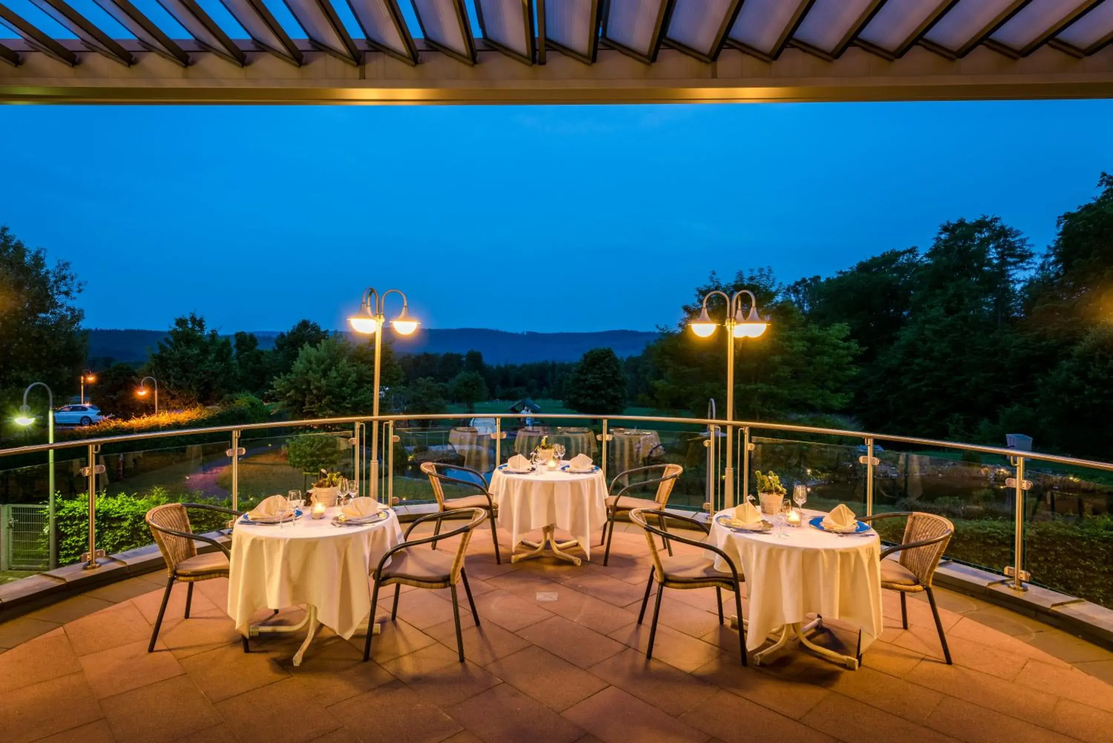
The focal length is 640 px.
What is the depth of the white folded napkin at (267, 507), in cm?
363.5
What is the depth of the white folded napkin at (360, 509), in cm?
374.8
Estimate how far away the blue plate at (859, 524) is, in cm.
362.5
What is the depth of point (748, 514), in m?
3.652
